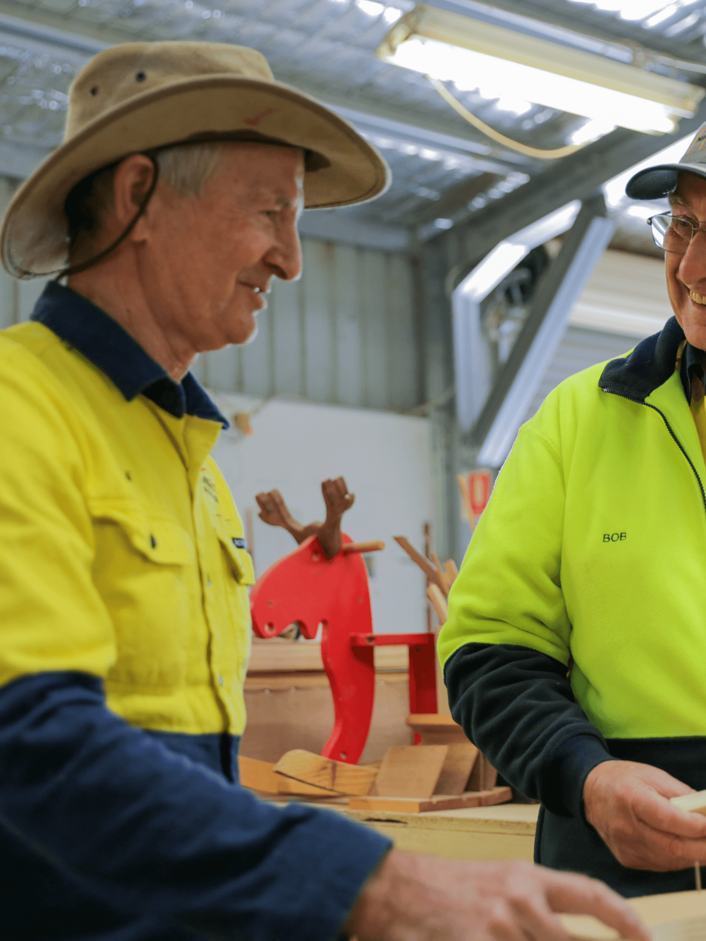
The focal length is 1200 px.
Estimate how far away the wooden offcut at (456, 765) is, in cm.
300.0
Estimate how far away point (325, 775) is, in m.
3.090
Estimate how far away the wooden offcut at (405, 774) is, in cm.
305.1
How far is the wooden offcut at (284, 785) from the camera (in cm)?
311.5
